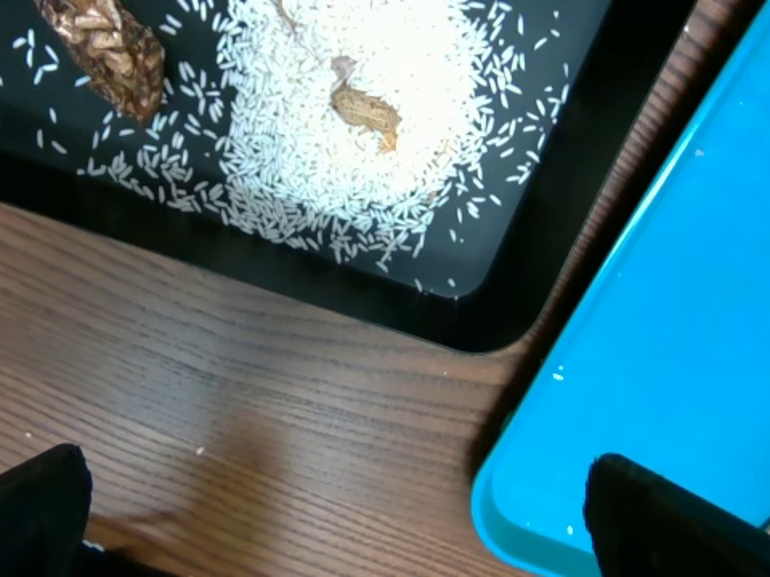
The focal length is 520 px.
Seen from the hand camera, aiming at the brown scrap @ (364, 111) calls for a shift up.
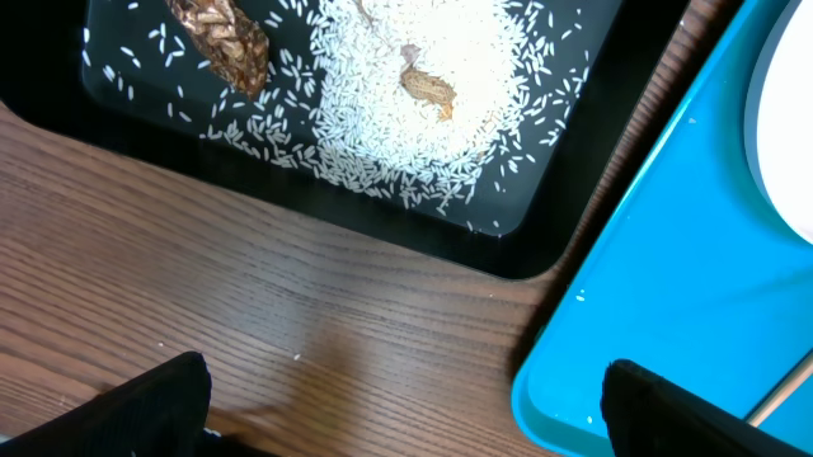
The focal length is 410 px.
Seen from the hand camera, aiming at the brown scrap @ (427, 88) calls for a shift up.
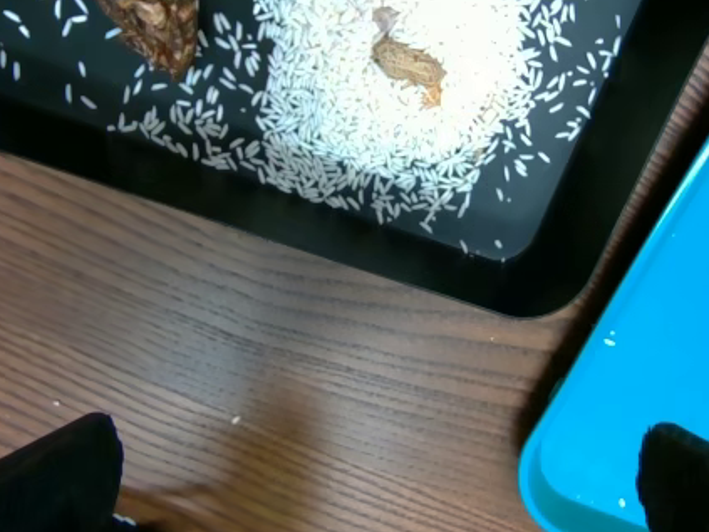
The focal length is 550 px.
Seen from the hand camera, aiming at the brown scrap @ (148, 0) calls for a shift up.
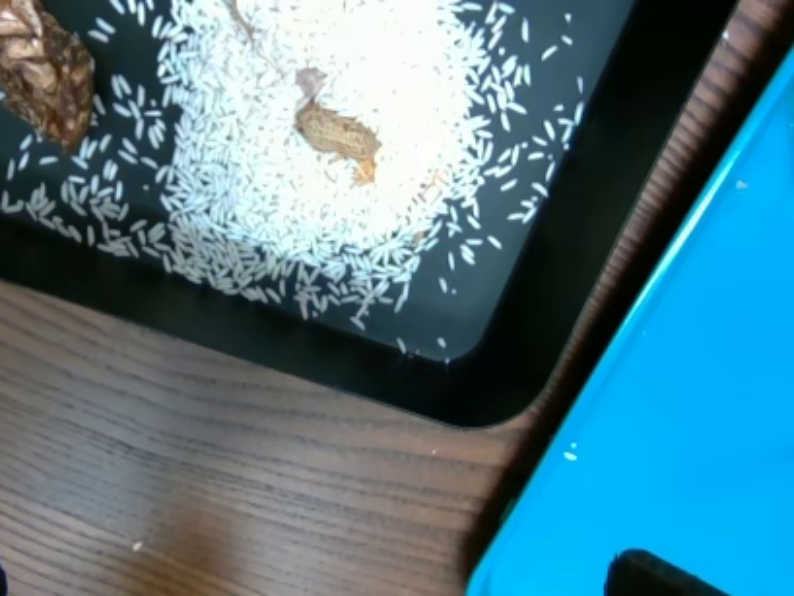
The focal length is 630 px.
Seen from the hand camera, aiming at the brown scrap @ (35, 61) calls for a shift up.
